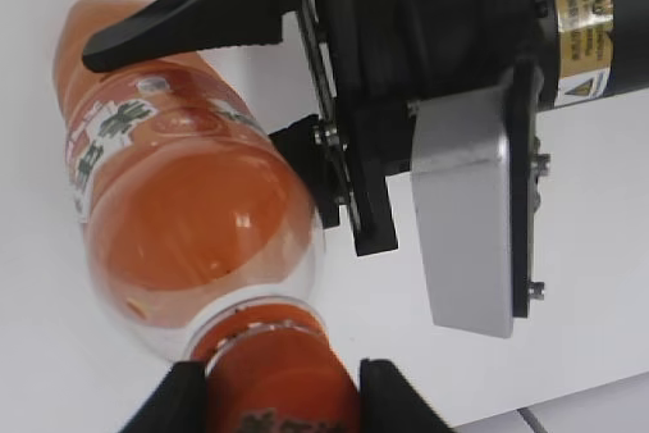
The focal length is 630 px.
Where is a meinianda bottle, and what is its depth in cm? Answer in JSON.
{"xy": [187, 215], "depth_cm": 13.9}
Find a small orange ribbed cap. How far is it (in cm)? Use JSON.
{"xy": [282, 409], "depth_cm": 11.0}
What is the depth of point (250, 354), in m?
0.114
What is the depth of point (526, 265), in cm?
16.7
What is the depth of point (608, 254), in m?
0.488
